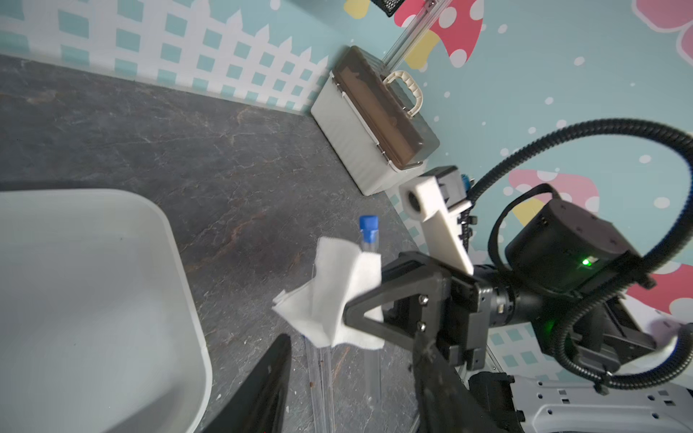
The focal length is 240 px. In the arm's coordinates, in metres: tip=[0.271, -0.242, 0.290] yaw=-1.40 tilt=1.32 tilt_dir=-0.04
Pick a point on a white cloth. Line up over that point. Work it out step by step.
White cloth: at (330, 297)
Where the gripper would land: (200, 412)
Offset right in the picture ≈ 0.038 m
Offset up in the picture ≈ 0.058 m
Picture right, in the arm's axes = (cos(yaw), sin(yaw)) = (cos(-1.40), sin(-1.40)) = (0.170, -0.985)
Picture up, in the arm's axes = (-sin(yaw), cos(yaw)) = (0.985, 0.170)
Move = offset right · picture right + offset up · picture up = 0.038 · (0.170, -0.985) + 0.058 · (0.985, 0.170) = (0.064, -0.028) m
Target = tip + move = (0.271, -0.242) + (0.064, -0.028) = (0.335, -0.270) m
Length of the move = √(0.064² + (-0.028)²) = 0.070 m
Lined up to begin with (within 0.02 m)? 0.070 ≥ 0.02, so no
